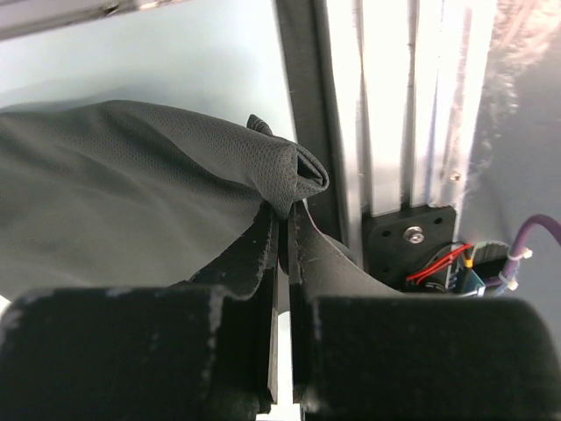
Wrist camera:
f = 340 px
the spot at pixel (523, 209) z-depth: 275 mm
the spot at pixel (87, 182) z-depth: 230 mm
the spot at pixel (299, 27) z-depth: 201 mm
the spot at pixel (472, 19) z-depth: 205 mm
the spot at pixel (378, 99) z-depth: 220 mm
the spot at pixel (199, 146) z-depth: 163 mm
